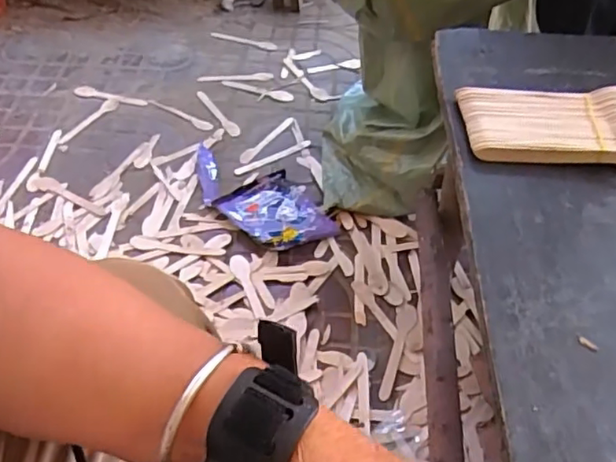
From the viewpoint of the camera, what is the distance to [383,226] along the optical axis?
1000 mm

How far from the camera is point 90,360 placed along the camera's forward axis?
277 mm

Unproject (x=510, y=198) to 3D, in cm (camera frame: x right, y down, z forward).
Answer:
(15.4, -2.5, 45.3)

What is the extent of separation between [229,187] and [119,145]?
25.1 centimetres

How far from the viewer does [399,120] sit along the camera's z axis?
0.97 metres

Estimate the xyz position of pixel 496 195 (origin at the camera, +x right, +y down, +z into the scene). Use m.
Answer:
(0.145, -0.027, 0.455)

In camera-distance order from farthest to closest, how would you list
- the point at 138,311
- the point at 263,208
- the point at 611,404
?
the point at 263,208
the point at 611,404
the point at 138,311

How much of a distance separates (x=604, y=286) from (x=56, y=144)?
1027 mm

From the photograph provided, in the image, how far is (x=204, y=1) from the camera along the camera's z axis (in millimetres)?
1363

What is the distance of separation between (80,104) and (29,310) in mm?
1053

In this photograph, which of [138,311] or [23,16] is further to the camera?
[23,16]

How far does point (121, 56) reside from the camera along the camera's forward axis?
51.46 inches

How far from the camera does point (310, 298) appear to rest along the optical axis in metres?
0.91

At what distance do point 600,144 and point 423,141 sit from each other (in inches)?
17.54

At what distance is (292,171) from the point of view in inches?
42.61

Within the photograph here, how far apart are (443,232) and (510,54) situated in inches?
10.82

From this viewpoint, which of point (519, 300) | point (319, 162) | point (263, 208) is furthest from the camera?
point (319, 162)

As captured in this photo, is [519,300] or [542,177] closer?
[519,300]

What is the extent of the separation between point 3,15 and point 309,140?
0.92m

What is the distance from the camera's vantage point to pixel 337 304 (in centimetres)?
91.5

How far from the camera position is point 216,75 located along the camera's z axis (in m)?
1.24

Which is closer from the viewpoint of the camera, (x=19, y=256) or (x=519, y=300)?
(x=19, y=256)

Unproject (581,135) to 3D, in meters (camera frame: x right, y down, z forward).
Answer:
(0.223, -0.078, 0.483)
